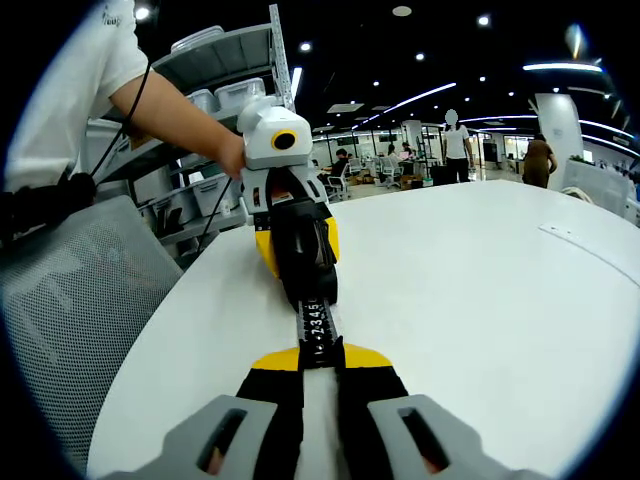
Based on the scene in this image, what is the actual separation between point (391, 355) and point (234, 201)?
1285mm

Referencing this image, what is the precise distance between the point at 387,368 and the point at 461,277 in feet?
0.450

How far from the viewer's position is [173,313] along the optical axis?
19.3 centimetres

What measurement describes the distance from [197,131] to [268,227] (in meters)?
0.199

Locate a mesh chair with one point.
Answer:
(70,301)

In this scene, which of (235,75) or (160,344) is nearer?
(160,344)

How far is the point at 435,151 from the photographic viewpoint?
4.740 m

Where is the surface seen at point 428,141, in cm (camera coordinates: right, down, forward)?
(283.5, -288.0, 467.6)

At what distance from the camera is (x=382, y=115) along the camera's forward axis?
517.5 cm

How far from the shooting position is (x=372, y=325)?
0.143 m

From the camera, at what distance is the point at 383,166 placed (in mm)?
4964

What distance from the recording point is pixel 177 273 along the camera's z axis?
0.305m

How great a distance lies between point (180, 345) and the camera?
144 millimetres

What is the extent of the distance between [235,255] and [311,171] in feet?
0.634

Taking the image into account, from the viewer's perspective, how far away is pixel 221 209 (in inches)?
43.42

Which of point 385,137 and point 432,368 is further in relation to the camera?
point 385,137

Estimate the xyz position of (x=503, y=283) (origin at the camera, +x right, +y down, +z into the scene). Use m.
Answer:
(0.165, 0.032, 0.139)

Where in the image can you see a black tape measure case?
[307, 251]
